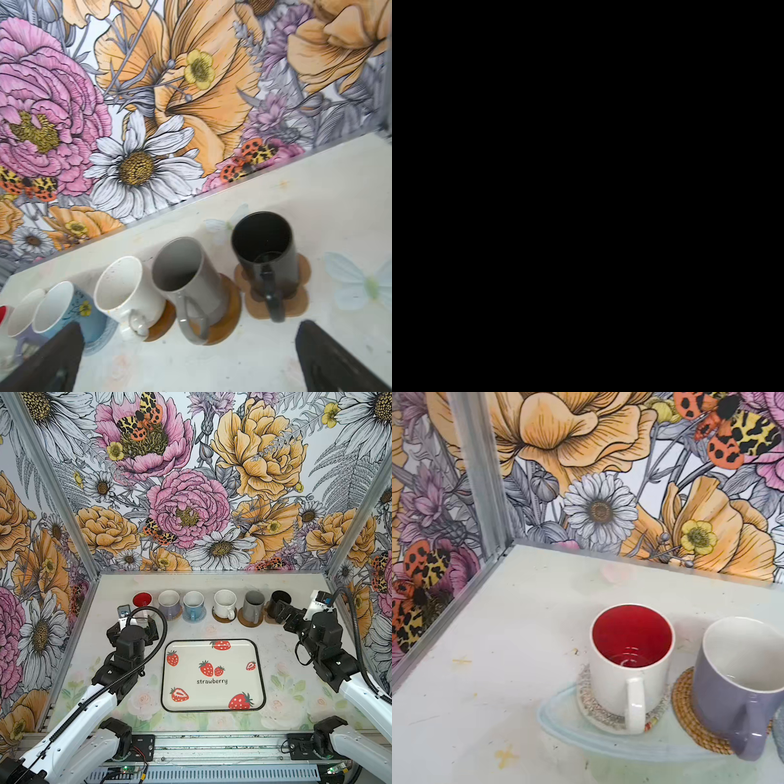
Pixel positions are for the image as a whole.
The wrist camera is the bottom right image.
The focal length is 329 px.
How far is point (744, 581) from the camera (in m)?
0.552
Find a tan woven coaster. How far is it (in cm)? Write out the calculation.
Location: (688, 712)
Endpoints: (678, 678), (713, 751)
Apparent size = √((713 − 678)² + (751 − 678)²) = 81 px
Physical size ≈ 8.4 cm
Distance = focal length × physical size ÷ apparent size = 329 × 8.4 ÷ 81 = 34.1 cm
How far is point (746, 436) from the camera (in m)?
0.438
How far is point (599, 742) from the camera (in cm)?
33.4
